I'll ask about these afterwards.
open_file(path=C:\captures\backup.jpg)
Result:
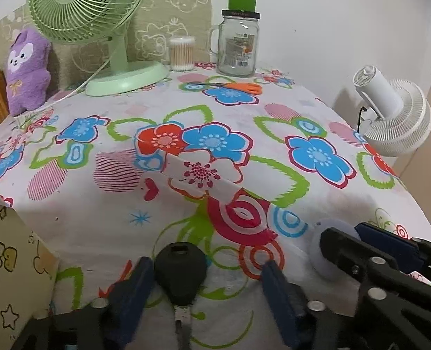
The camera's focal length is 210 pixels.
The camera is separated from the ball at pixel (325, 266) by 0.11 meters.
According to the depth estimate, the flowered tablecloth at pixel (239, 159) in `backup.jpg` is 0.19 meters from the camera.
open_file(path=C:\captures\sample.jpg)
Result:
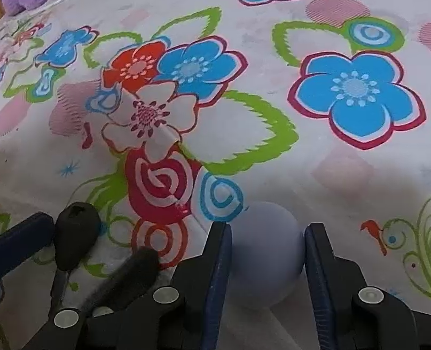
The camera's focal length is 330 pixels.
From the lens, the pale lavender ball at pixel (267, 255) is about 0.12 meters away.
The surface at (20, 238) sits 0.14 meters from the camera.
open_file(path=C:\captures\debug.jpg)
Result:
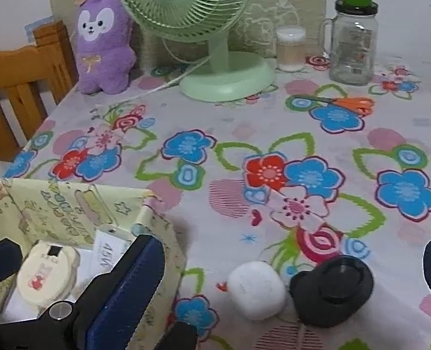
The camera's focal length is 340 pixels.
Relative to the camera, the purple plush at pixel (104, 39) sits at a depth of 0.58 meters.
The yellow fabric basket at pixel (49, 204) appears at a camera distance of 0.30 meters.
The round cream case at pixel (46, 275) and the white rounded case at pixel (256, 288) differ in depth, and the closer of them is the white rounded case.
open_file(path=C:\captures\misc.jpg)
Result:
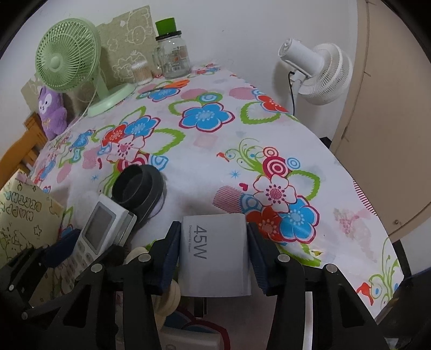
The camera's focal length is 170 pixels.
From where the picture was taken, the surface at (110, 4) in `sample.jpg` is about 0.34 meters away.
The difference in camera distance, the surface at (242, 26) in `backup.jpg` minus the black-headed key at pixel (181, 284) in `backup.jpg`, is 0.22 meters.
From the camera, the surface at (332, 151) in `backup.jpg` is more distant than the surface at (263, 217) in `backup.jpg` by 0.07 meters.
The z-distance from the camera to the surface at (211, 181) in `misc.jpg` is 0.16 meters.
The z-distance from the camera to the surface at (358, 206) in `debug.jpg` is 0.34 meters.
